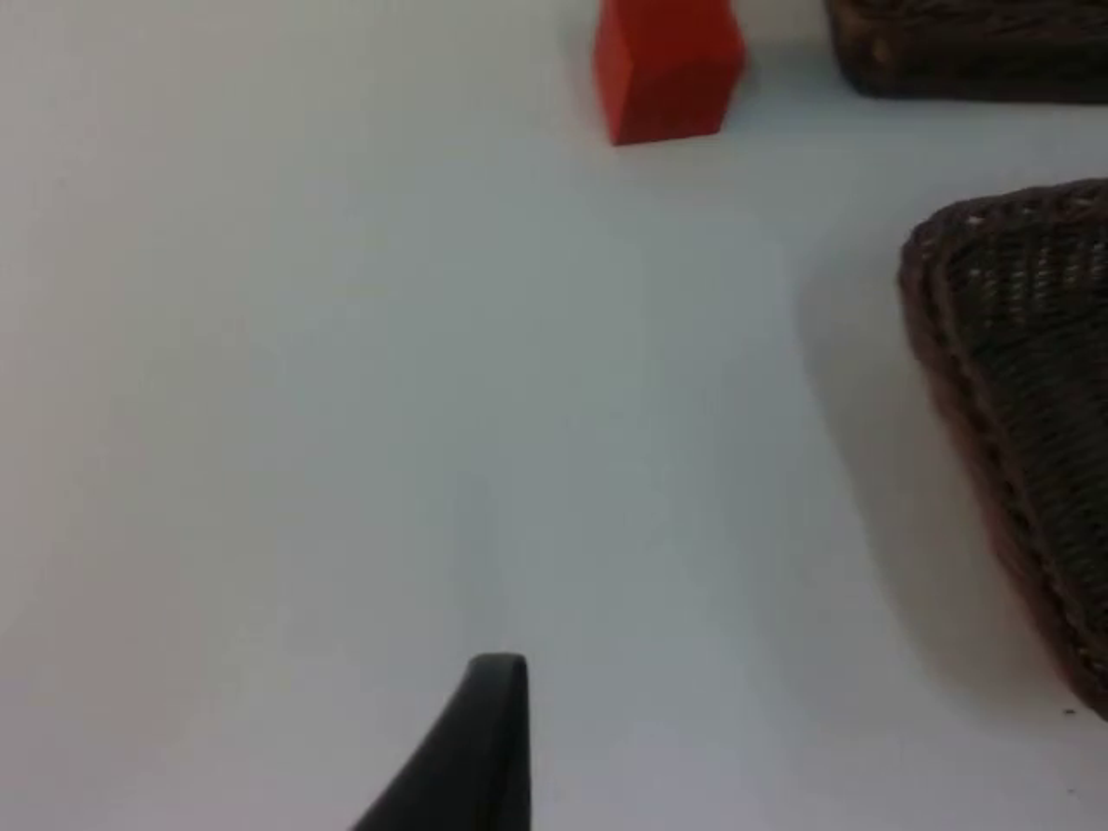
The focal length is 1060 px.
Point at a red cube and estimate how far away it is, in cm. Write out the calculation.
Location: (670, 56)
Opposite edges: (596, 72), (740, 72)
Size in the image = 740 - 596 = 144 px
True size: about 6.3 cm
Depth = focal length * true size / size in the image = 1060 * 6.3 / 144 = 46.4 cm
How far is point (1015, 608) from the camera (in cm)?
39.7
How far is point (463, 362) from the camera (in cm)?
41.8
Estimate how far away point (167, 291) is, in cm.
42.0
